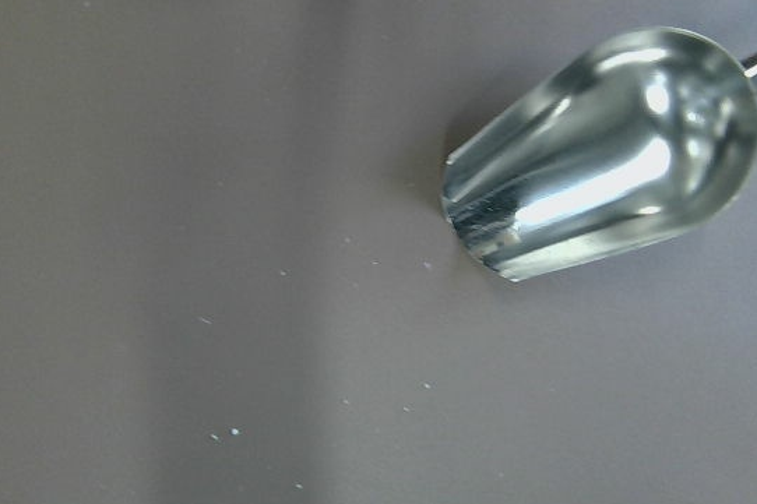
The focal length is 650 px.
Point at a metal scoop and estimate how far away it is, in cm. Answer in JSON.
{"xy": [630, 145], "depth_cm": 30.7}
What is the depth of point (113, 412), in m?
0.336
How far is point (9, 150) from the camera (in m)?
0.332
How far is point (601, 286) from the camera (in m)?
0.336
